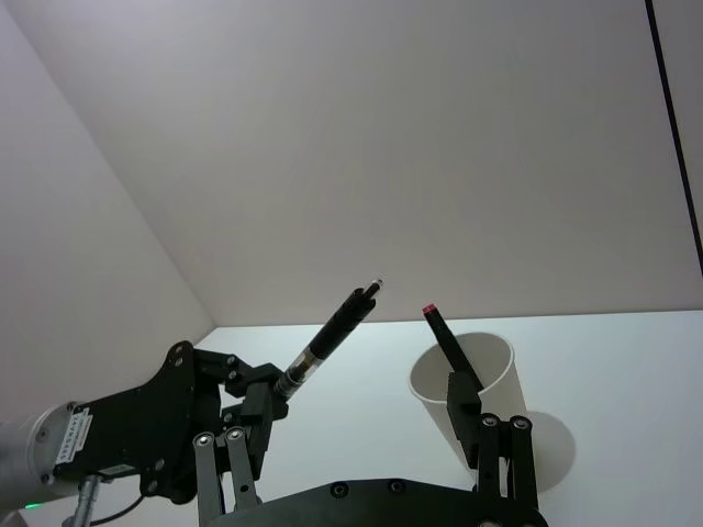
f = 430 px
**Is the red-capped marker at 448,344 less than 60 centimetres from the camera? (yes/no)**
yes

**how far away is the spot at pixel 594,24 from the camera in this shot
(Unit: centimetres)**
42.3 centimetres

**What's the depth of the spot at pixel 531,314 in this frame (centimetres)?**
61.2 centimetres

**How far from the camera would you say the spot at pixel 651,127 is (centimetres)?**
43.6 centimetres

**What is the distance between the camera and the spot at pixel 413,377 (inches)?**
16.5 inches

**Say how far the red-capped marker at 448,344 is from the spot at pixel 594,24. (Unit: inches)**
13.7 inches

